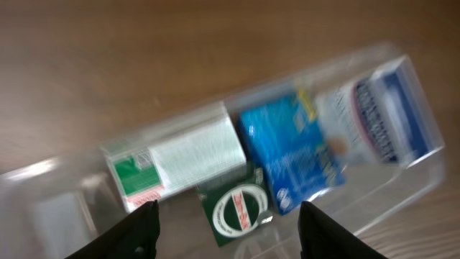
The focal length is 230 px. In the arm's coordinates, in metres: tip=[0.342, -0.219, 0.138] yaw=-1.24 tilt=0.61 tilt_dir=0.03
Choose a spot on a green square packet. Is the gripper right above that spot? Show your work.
Green square packet: at (233, 195)
Where the gripper would land: (203, 183)
Offset right in the image ≈ 0.025 m
Offset up in the image ≈ -0.008 m
Image right, in the arm's axes = (cos(yaw), sin(yaw)) = (cos(-1.24), sin(-1.24)) = (0.325, -0.946)
Image up, in the arm's axes = (-sin(yaw), cos(yaw)) = (0.946, 0.325)
Move = offset right * image right + offset up * image up = 0.025 * (0.325, -0.946) + (-0.008) * (0.946, 0.325) = (0.001, -0.026) m
Goal = tip + move = (0.342, -0.219) + (0.001, -0.026) = (0.343, -0.245) m
Distance to move = sqrt(0.001^2 + (-0.026)^2) = 0.026 m
Lined up (within 0.02 m)? 0.026 >= 0.02, so no
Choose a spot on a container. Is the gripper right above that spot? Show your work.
Container: at (72, 178)
Where the gripper would land: (203, 183)
Offset right in the image ≈ -0.120 m
Offset up in the image ≈ 0.002 m
Image right, in the arm's axes = (cos(yaw), sin(yaw)) = (cos(-1.24), sin(-1.24)) = (0.325, -0.946)
Image up, in the arm's axes = (-sin(yaw), cos(yaw)) = (0.946, 0.325)
Move = offset right * image right + offset up * image up = -0.120 * (0.325, -0.946) + 0.002 * (0.946, 0.325) = (-0.037, 0.114) m
Goal = tip + move = (0.342, -0.219) + (-0.037, 0.114) = (0.305, -0.105) m
Distance to move = sqrt((-0.037)^2 + 0.114^2) = 0.120 m
Lined up (within 0.02 m)? 0.120 >= 0.02, so no
